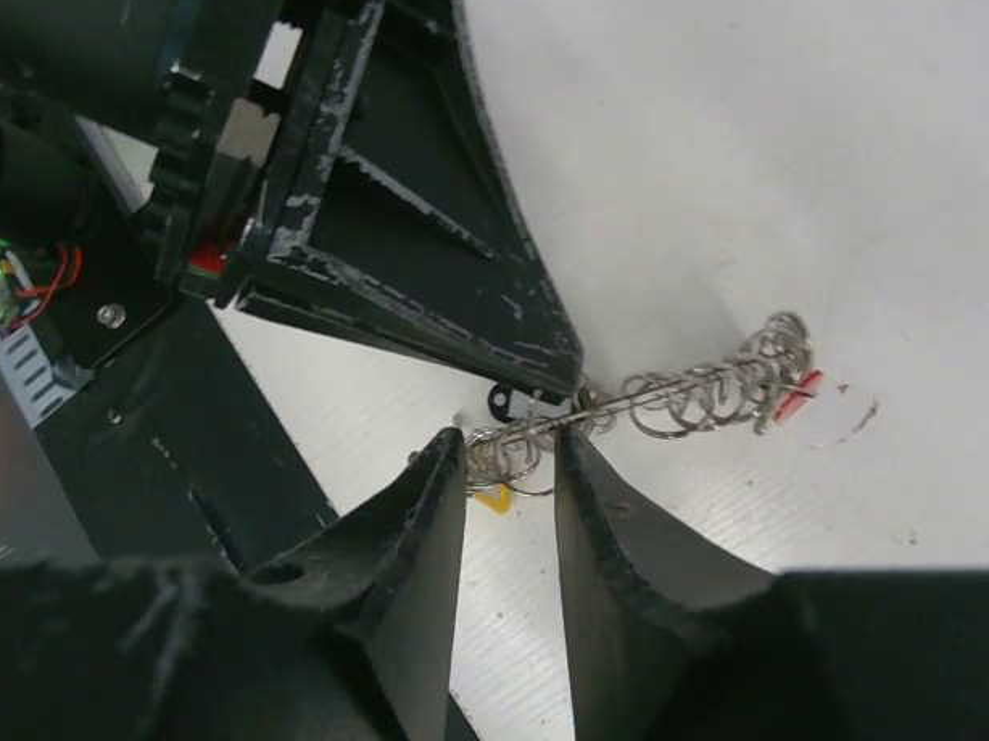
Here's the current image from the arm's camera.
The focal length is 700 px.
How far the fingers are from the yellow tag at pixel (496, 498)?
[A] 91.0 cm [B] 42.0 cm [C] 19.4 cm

C

